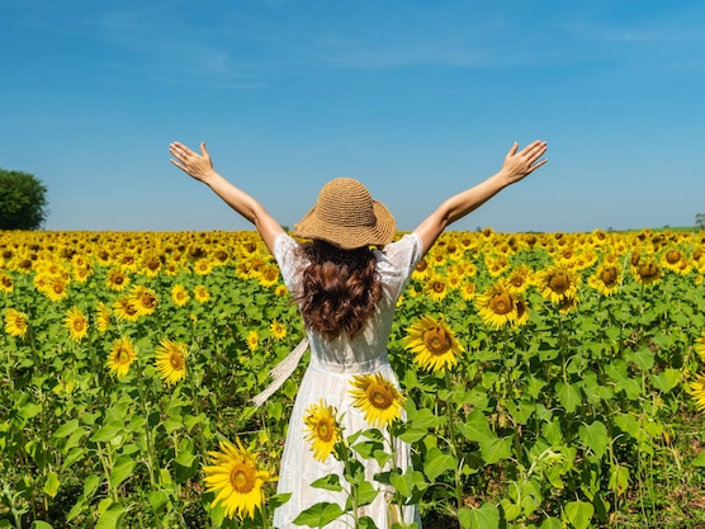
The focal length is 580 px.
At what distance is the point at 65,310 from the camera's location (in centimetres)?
685

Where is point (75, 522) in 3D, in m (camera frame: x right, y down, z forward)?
(-1.82, 1.69, 3.82)

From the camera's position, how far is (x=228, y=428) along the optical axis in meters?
5.13

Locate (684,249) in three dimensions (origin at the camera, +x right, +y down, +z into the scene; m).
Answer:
(5.99, -0.27, 10.39)

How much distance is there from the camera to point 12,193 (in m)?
68.1

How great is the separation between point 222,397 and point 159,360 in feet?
9.63

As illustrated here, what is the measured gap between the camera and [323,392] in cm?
279

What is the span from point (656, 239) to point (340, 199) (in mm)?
8705

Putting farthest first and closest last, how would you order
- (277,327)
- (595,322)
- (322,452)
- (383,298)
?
(277,327) > (595,322) > (383,298) > (322,452)

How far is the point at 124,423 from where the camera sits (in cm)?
294

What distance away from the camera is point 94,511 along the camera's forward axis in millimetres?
3878

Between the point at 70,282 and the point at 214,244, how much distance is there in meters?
4.22

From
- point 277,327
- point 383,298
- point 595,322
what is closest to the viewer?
point 383,298

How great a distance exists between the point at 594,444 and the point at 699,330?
13.0 ft

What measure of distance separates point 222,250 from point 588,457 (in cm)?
713

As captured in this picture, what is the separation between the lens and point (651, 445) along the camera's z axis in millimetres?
3614

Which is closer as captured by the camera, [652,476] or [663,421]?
[652,476]

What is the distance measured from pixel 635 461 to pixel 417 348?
290cm

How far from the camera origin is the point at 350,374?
277 centimetres

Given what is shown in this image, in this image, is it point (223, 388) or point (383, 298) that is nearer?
point (383, 298)

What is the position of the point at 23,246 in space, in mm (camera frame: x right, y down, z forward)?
(-8265, -445, 14639)

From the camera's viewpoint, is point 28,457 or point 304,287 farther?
point 28,457

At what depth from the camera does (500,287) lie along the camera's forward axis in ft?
9.44
